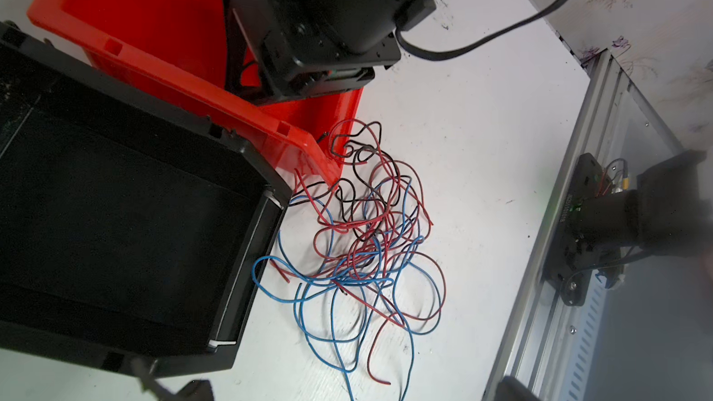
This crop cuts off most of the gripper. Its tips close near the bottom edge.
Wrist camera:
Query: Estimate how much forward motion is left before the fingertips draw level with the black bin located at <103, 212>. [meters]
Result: 0.119 m
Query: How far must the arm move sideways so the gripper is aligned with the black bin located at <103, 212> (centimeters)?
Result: left 16.5 cm
